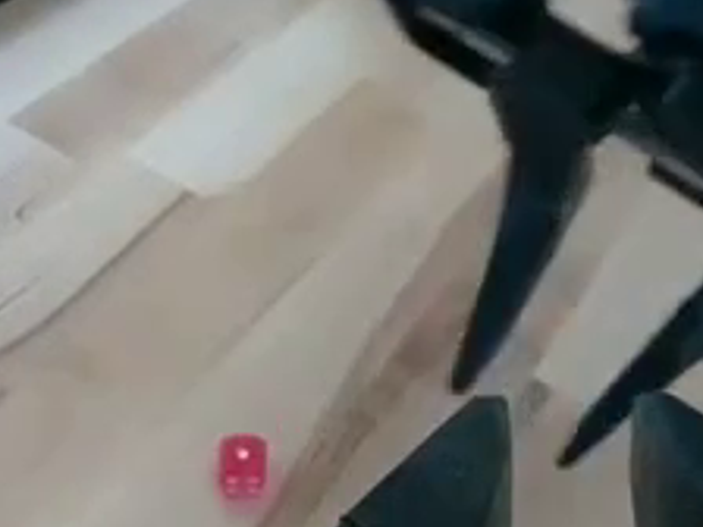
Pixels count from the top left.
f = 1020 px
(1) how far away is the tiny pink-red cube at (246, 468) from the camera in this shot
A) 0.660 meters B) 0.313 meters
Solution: B
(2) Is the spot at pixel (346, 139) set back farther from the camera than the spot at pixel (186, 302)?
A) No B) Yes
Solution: B
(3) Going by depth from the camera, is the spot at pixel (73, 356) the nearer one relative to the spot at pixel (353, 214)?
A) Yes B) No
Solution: A
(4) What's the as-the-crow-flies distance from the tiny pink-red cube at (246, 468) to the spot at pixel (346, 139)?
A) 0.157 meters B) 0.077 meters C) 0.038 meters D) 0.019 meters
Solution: A
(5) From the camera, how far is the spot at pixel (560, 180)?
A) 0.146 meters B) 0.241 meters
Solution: B
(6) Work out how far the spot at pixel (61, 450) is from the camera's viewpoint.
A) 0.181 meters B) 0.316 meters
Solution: B
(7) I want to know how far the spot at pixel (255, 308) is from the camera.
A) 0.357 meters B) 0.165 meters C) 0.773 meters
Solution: A
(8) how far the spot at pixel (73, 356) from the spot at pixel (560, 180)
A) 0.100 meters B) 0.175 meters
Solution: B
